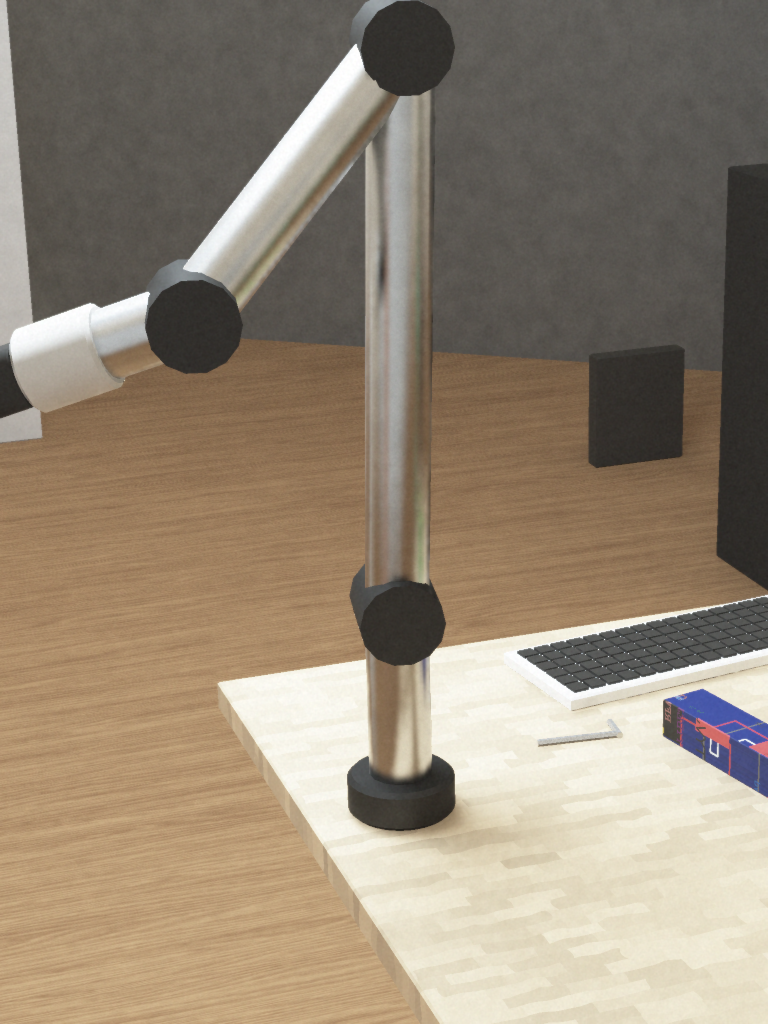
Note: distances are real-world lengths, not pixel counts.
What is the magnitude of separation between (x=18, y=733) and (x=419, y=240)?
210.4cm

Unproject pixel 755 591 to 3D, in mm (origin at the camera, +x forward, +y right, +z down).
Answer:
(4016, 736, 158)

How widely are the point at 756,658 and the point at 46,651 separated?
2.076 metres

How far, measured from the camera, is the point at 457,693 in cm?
196.4

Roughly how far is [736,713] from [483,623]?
2.080 meters

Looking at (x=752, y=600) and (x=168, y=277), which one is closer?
(x=168, y=277)

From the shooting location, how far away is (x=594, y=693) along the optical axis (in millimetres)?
1924

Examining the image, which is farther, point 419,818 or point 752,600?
point 752,600

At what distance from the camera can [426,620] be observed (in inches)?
64.84

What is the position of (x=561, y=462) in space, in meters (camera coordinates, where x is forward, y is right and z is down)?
(4.845, 0.424, -0.118)

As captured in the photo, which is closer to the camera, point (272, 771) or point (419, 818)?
point (419, 818)

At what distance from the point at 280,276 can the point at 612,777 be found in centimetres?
431.9

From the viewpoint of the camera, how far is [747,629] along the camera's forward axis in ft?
6.743

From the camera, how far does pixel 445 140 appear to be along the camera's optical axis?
18.580 ft

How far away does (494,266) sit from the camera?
225.55 inches

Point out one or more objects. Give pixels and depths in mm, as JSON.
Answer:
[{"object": "hex key", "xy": [583, 737], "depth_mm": 1853}]

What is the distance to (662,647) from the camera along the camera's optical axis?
79.60 inches

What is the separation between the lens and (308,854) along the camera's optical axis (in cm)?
304.0
